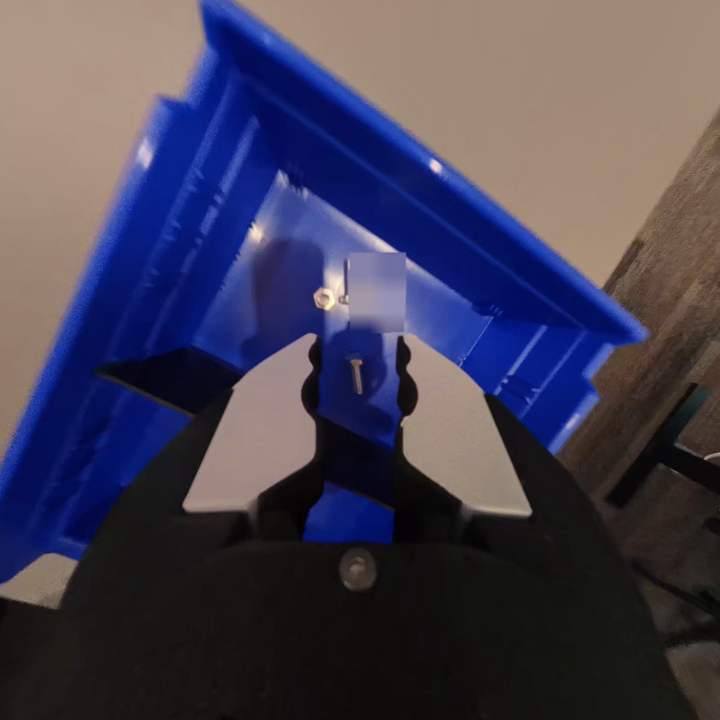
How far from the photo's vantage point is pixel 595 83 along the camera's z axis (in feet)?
0.665

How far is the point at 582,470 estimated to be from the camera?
119.5 centimetres

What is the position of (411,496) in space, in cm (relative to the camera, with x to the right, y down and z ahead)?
(1.2, 3.3, 7.3)

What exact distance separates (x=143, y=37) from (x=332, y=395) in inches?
9.61

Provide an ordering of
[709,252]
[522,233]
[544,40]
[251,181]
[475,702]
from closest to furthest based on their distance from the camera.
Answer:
[475,702] < [522,233] < [251,181] < [544,40] < [709,252]

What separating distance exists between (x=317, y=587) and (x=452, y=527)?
0.089 feet

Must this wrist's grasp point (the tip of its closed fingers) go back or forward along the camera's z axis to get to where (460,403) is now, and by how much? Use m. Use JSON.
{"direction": "back", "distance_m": 0.054}

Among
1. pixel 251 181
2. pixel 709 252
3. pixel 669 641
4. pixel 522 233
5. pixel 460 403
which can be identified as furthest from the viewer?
pixel 669 641

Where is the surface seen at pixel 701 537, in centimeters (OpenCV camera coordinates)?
(148.3, 77.4, 131.3)

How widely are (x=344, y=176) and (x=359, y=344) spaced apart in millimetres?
110

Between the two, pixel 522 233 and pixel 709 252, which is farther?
pixel 709 252

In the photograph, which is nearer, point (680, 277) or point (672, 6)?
point (672, 6)

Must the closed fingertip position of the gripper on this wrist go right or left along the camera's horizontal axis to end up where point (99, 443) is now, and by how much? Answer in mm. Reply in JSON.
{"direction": "left", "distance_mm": 150}

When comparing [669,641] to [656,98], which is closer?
[656,98]

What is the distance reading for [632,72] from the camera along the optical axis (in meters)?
0.203

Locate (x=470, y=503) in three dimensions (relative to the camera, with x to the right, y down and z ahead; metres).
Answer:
(0.023, 0.030, 0.063)

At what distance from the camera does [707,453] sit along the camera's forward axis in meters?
1.227

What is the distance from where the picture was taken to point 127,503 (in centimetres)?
6.2

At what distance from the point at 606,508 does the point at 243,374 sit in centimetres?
161.1

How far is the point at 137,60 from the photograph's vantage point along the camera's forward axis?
6.92 inches

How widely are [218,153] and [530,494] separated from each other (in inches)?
6.70

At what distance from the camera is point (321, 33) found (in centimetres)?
18.1

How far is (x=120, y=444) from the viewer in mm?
198

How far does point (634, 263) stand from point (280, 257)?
1.290m

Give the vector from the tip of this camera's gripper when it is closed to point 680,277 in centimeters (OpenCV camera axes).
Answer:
(110.1, -27.5, 89.6)

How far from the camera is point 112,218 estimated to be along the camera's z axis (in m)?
0.106

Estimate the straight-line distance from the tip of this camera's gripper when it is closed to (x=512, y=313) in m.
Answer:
0.118
